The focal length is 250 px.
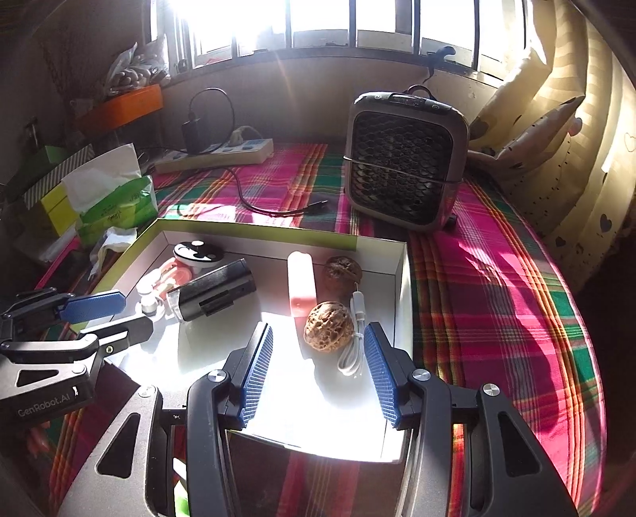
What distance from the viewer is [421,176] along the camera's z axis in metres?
0.193

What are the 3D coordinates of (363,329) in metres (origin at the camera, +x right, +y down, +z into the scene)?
(0.031, 0.041, 0.155)

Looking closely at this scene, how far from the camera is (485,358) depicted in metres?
0.139

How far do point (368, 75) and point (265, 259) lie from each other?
45.7 cm

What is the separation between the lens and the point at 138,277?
196 millimetres

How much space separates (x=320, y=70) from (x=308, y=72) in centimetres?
2.8

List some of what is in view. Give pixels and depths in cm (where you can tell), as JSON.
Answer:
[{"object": "shallow white box", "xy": [402, 278]}, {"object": "walnut", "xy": [328, 325], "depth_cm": 13.7}]

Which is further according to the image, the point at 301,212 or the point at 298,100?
the point at 298,100

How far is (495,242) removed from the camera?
0.765ft

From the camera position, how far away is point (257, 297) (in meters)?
0.184

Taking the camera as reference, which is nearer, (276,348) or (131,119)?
(276,348)

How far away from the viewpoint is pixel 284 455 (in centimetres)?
10.7

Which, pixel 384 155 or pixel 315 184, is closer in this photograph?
pixel 384 155

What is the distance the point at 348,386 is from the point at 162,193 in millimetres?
398

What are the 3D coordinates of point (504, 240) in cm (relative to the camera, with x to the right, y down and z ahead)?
(23.2, -3.3, 23.6)

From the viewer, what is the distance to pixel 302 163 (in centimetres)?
38.5

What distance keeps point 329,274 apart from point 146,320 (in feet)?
0.427

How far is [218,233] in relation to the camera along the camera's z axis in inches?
8.18
